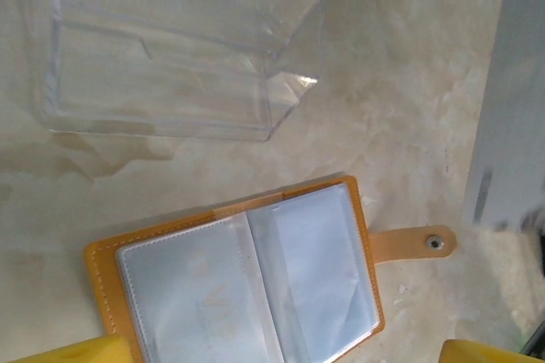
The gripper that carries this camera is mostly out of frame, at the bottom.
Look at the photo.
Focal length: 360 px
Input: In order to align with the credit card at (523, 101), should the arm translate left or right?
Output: Right.
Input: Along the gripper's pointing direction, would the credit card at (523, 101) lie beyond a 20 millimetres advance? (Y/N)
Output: Y.
